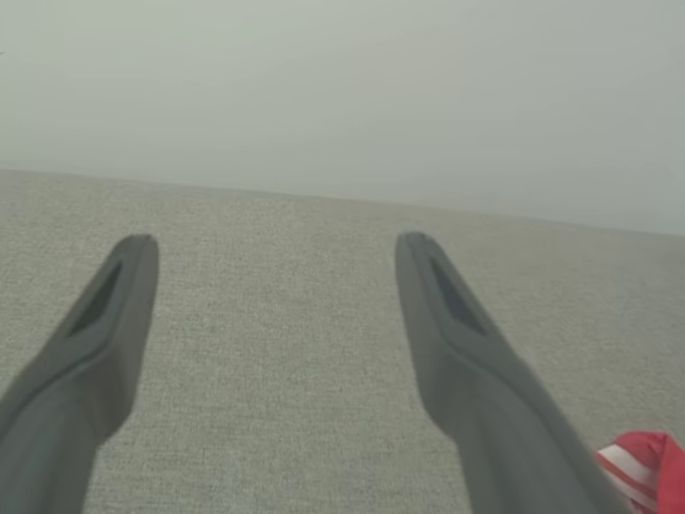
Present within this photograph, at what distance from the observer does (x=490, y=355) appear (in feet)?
0.263

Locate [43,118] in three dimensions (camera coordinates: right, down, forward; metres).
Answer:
(-0.340, -0.158, 0.657)

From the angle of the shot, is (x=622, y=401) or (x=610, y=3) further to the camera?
(x=610, y=3)

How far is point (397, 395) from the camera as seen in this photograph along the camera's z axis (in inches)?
12.34

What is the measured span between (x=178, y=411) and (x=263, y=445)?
0.141 ft

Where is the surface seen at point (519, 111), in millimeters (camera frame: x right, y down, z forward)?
(207, -171, 708)

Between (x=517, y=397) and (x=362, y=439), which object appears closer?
(x=517, y=397)

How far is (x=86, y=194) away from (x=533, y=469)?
1.489ft

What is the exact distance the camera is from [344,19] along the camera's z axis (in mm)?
631

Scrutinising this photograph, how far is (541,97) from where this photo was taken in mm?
704

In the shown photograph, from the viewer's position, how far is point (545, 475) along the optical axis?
66mm

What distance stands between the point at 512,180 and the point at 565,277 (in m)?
0.328

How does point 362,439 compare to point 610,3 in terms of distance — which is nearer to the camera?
point 362,439

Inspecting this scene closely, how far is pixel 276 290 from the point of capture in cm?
37.4

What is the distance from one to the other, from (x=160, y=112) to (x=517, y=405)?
657mm

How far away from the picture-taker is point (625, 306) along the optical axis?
42.8 centimetres

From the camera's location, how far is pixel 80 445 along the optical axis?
0.074m

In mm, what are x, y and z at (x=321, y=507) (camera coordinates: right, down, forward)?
(-9, 102, 255)

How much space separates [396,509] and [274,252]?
0.201m

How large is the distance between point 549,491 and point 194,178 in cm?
68.2

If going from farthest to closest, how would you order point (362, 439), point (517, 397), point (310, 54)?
1. point (310, 54)
2. point (362, 439)
3. point (517, 397)

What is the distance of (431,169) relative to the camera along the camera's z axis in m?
0.733

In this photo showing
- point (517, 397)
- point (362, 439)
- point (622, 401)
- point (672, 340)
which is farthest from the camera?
point (672, 340)
